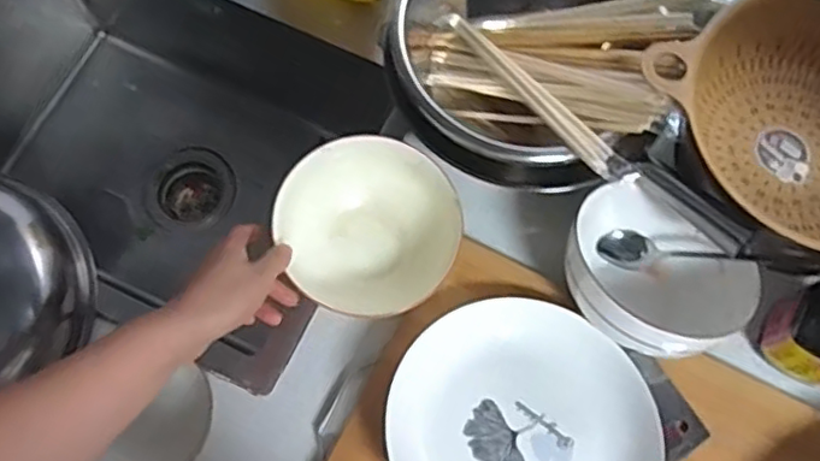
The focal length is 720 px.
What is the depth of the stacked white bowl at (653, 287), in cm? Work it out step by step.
Edge pixels: (578, 210), (744, 329)
Physical size ≈ 17.1 cm
Size in pixels = √((744 − 578)² + (329 − 210)²) = 204 px
Distance from the camera = focal length × physical size / size in pixels = 720 × 17.1 / 204 = 60.4 cm
